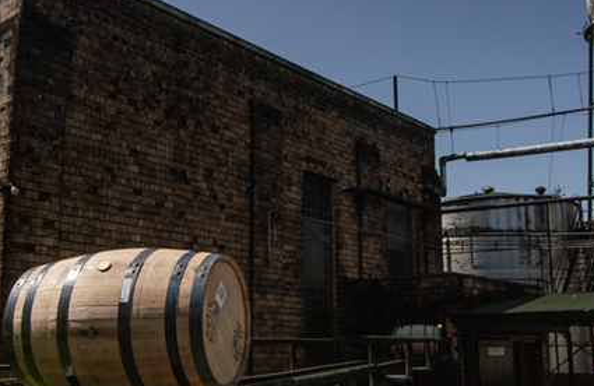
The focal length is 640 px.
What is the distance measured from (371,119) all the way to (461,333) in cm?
688

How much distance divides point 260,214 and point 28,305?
10.4m

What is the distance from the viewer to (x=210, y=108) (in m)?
13.3

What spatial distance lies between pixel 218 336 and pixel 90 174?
8053 mm

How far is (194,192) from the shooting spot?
1259 cm

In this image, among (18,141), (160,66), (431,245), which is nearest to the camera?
(18,141)

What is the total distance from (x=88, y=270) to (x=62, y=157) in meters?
7.59

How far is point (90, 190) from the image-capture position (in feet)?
35.4

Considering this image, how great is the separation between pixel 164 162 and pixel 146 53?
209cm

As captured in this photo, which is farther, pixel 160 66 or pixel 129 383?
pixel 160 66

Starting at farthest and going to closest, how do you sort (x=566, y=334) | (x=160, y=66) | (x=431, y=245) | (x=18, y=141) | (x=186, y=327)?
1. (x=431, y=245)
2. (x=566, y=334)
3. (x=160, y=66)
4. (x=18, y=141)
5. (x=186, y=327)

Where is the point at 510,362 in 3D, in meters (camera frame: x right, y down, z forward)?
(5.03, 4.00, 14.86)

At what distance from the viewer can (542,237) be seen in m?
24.0

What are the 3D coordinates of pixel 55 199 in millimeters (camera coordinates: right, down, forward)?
(-3881, 109, 10301)

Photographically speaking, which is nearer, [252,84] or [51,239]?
[51,239]

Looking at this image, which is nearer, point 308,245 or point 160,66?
point 160,66

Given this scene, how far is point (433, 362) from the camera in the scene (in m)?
13.0

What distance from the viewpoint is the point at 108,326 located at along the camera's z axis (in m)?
3.28

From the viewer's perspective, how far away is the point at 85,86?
11137 millimetres

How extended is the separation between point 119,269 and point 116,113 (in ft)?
27.9

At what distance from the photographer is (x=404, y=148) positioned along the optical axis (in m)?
19.1

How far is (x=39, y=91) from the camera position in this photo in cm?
1047

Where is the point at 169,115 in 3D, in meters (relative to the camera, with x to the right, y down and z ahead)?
(-2.45, -1.48, 12.43)
